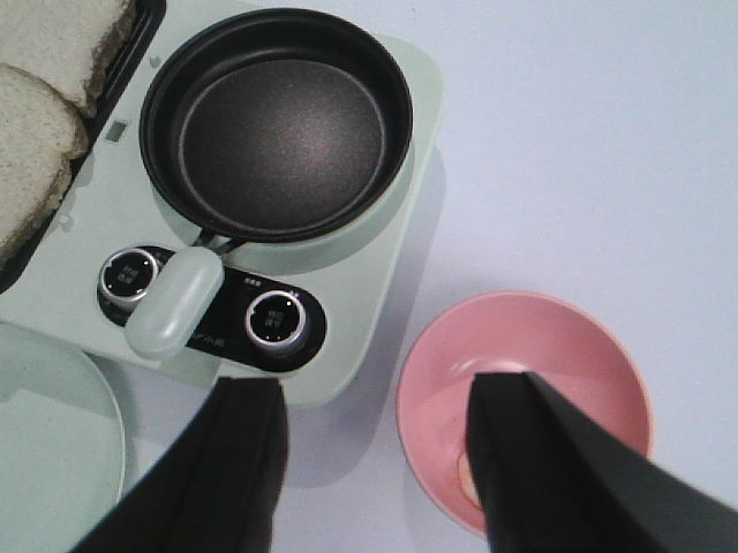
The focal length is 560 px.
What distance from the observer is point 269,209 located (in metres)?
0.34

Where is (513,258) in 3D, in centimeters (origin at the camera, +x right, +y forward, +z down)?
(9.7, 39.1, -0.4)

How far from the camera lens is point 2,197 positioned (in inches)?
13.01

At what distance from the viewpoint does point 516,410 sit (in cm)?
9.9

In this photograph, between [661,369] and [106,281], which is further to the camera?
[661,369]

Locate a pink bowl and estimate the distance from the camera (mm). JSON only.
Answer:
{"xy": [519, 334], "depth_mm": 336}

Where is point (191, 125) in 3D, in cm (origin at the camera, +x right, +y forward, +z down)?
(-11.8, 36.9, -9.1)

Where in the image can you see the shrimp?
[465,475]

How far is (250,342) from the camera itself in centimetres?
30.0

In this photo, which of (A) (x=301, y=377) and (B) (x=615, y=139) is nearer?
(A) (x=301, y=377)

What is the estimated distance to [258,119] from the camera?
37.1 centimetres

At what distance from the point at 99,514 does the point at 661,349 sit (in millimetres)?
360

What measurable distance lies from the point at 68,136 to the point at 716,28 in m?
0.49

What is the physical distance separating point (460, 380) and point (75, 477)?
0.24 m

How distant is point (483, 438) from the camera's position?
9.8 centimetres

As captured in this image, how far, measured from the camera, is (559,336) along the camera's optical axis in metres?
0.33

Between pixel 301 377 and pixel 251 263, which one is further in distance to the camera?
pixel 251 263

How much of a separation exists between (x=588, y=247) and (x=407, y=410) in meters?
0.18

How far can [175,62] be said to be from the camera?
360 millimetres
